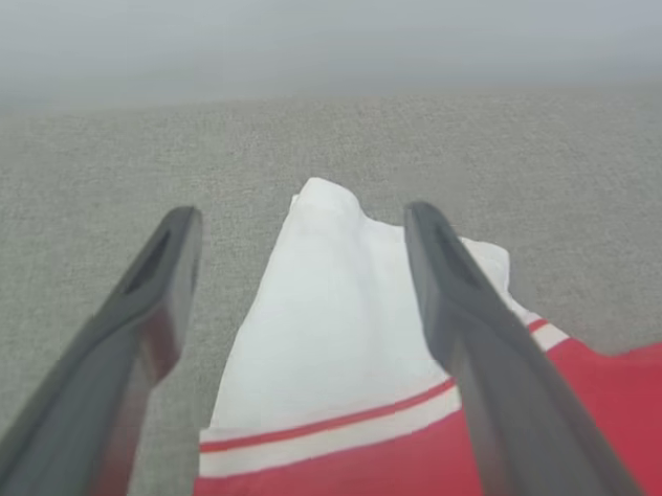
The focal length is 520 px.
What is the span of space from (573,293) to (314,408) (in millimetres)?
145

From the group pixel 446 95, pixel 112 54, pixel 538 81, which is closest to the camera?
pixel 446 95

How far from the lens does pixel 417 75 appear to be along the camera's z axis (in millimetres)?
562

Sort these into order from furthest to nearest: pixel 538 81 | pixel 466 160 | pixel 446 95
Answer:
pixel 538 81, pixel 446 95, pixel 466 160

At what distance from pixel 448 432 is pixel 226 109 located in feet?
0.82

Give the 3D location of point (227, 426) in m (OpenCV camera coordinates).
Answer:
(-0.042, 0.072, 0.220)

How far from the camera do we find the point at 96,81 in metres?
0.51

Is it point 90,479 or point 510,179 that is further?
point 510,179

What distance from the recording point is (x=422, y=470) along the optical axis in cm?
21.2

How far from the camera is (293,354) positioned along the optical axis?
23.5 cm

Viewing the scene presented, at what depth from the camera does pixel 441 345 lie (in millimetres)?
85

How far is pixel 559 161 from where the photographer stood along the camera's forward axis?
0.33 meters

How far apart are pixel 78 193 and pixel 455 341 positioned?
269mm

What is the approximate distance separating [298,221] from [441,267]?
183mm

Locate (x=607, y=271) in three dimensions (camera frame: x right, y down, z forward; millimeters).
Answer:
(147, 12, 278)

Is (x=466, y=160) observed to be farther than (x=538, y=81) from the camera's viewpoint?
No

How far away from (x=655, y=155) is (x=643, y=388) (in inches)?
6.94

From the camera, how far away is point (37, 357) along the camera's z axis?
231 millimetres

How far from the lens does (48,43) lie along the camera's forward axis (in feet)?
1.53

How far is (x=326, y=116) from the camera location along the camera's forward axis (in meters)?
0.35

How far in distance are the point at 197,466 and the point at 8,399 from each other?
8.6 centimetres

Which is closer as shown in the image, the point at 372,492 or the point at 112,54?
the point at 372,492

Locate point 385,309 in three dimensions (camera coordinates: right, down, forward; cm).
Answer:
(2.6, 2.9, 25.3)
